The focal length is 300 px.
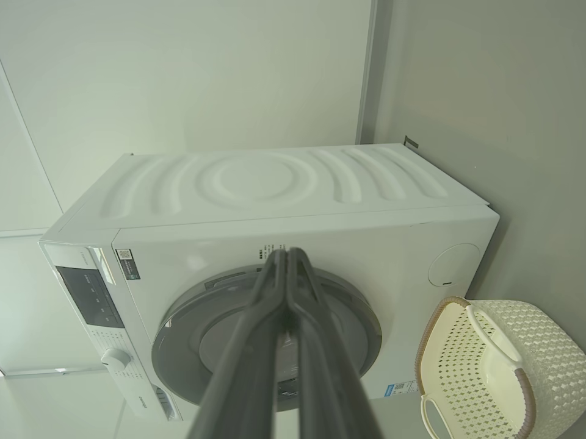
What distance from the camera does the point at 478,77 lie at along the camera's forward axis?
24.14 inches

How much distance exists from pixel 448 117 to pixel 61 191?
4.065ft

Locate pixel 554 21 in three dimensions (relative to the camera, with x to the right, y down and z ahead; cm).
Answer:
(40.2, -30.5, 44.4)

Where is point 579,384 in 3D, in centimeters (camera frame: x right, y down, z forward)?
(38.3, 22.1, 38.9)

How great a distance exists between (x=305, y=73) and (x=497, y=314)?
84.6 centimetres

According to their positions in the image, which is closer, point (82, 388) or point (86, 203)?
point (86, 203)

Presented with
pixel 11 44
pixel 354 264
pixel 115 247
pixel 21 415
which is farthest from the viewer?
pixel 21 415

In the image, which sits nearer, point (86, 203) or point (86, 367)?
point (86, 203)

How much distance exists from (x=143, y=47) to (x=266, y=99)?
392 mm

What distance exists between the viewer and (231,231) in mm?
482

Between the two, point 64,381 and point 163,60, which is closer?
point 163,60

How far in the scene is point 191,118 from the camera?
3.243ft

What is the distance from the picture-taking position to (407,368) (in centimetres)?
76.7

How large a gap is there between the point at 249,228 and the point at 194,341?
25.8 centimetres

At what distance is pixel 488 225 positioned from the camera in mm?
546

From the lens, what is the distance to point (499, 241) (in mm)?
578

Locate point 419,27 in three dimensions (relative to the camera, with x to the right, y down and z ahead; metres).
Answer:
(0.345, -0.529, 0.816)

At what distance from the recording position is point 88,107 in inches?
36.45

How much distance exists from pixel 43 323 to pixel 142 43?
123.7cm

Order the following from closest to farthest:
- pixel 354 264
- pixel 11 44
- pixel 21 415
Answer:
pixel 354 264
pixel 11 44
pixel 21 415

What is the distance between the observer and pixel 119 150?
3.287 ft

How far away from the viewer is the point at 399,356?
732mm

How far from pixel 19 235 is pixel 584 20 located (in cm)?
160.6
